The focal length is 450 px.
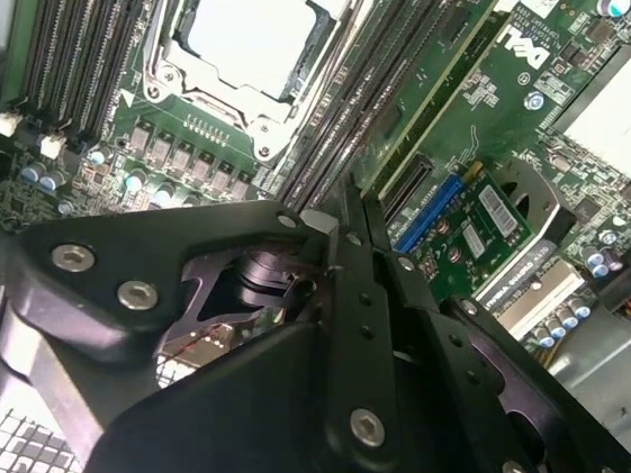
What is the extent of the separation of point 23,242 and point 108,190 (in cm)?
17.2

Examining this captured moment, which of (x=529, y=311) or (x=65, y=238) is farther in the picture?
(x=529, y=311)

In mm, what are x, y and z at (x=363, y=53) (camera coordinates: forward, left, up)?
(187, -20, 78)

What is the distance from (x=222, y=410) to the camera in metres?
0.065

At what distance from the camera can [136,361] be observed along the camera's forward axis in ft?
0.234

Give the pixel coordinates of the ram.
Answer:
(435, 91)

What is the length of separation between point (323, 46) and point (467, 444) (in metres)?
0.160

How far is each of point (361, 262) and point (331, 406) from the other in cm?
6.0

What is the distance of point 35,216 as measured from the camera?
24.2 cm

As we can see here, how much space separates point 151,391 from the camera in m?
0.070

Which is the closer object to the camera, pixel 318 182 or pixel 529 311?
pixel 318 182

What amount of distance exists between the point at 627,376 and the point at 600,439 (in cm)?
16.7

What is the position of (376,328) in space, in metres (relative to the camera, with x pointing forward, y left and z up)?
(0.089, -0.012, -0.018)

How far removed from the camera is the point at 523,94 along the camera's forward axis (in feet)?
0.637

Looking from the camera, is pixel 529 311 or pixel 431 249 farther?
pixel 529 311

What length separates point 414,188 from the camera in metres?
0.212

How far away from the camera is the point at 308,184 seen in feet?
0.726

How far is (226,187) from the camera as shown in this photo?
0.738ft
